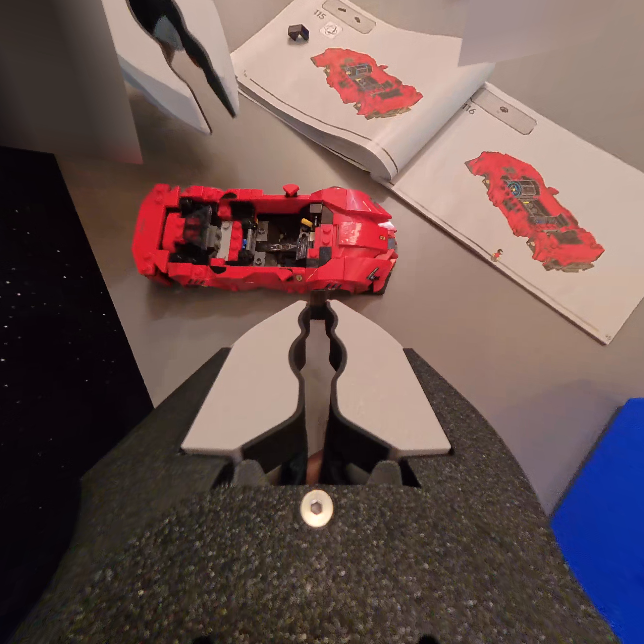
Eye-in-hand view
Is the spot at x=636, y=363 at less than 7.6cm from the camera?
No.
